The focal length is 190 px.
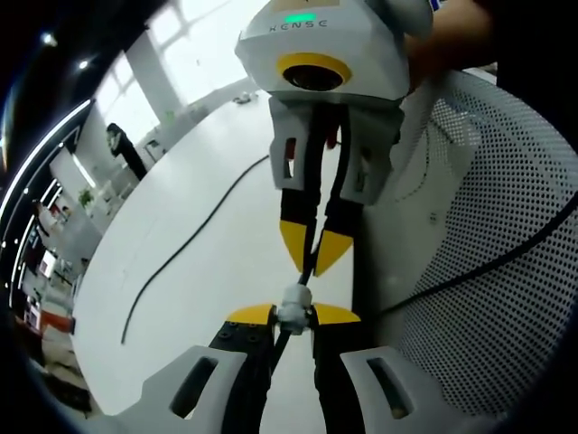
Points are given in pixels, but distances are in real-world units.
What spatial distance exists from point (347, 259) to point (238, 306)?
6.51 inches

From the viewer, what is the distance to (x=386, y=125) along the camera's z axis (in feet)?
0.285

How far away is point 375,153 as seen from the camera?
0.096 metres

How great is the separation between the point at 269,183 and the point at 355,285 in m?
0.275

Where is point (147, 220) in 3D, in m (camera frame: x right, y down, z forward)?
(-0.486, 0.003, 0.511)

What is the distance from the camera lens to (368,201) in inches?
4.23

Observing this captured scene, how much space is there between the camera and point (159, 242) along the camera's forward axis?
0.404 metres

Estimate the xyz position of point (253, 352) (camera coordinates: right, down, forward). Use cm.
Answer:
(-1.6, 5.4, 6.3)

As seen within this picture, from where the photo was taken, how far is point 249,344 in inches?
2.66

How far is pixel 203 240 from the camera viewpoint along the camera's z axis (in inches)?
14.08

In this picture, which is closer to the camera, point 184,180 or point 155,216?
point 155,216

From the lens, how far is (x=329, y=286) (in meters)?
0.231

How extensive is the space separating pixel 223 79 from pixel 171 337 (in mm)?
2548

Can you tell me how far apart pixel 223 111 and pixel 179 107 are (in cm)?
138.9

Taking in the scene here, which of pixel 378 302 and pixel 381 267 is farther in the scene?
pixel 381 267

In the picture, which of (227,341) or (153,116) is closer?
(227,341)

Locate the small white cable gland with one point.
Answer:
[293, 306]

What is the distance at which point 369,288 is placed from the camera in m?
0.214
